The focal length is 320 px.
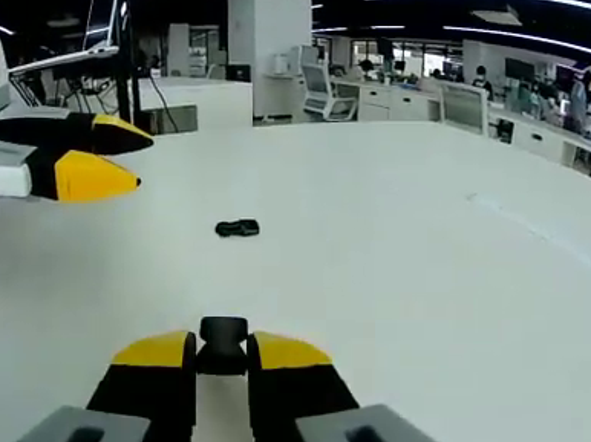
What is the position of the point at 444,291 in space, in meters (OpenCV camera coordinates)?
(0.107, 0.050, 0.207)

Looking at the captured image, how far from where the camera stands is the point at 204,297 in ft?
0.61

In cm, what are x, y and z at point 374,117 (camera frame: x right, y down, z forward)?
(77.1, -95.1, 287.5)

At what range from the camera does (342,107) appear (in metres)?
3.15

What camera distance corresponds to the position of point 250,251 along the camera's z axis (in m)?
0.23

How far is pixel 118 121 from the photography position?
0.688 ft

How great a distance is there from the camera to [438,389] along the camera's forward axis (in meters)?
0.14

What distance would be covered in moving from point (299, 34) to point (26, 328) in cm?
506.3

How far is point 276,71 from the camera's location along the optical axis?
13.905 feet

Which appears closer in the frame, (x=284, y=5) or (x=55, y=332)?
(x=55, y=332)

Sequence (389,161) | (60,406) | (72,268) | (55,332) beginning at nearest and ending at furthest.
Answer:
(60,406)
(55,332)
(72,268)
(389,161)

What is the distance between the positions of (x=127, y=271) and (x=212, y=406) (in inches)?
4.62

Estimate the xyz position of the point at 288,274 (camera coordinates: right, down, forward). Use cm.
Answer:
(-0.4, 3.6, 21.4)

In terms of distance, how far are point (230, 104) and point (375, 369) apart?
6.786 feet

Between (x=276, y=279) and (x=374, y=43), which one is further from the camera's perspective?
(x=374, y=43)

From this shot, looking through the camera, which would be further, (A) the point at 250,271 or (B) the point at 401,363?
(A) the point at 250,271

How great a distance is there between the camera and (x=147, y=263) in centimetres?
20.5

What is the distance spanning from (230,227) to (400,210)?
6.85 inches

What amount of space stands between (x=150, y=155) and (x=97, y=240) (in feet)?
0.79

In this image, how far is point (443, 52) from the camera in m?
4.62

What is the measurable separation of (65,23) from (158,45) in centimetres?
173.2

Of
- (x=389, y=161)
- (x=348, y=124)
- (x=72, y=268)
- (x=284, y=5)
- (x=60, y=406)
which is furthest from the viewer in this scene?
(x=284, y=5)

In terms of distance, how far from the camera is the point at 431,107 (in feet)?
7.76
